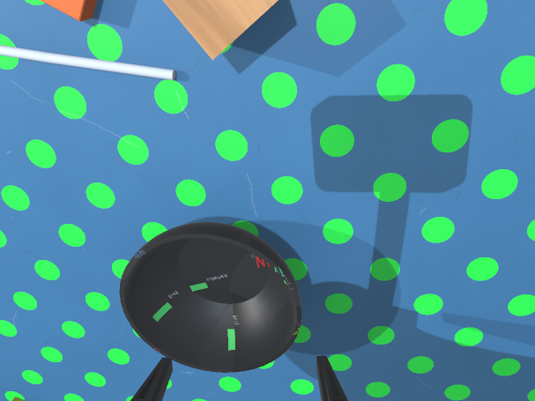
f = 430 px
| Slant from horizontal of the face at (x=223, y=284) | 0° |
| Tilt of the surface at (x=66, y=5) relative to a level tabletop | 0° |
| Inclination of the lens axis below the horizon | 60° |
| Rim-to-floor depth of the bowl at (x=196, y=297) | 1.5 in |
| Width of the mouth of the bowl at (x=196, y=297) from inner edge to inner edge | 3.9 in |
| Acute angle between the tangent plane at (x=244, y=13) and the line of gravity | 90° |
